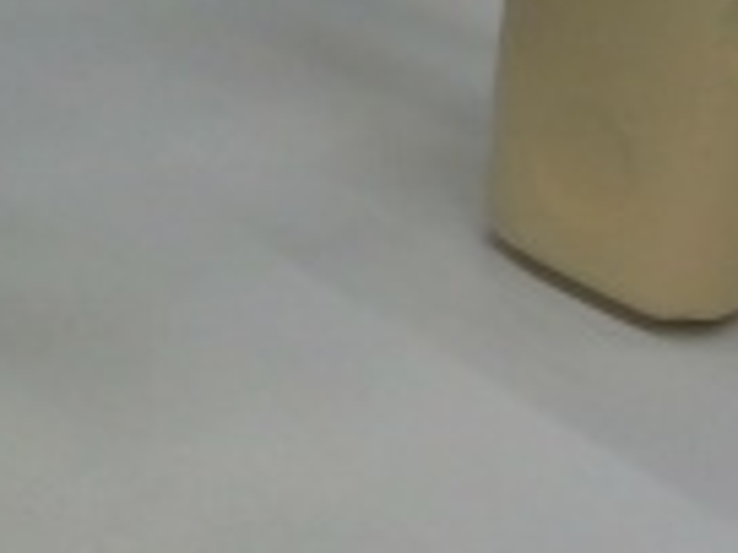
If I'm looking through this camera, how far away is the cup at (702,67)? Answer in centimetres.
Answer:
28.2 centimetres
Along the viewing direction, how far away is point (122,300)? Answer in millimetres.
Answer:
329 millimetres
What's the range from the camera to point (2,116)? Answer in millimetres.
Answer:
428 millimetres
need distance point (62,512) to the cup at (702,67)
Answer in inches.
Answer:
6.9 inches
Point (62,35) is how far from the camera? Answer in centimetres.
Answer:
49.1 centimetres
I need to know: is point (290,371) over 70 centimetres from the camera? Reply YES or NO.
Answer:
NO
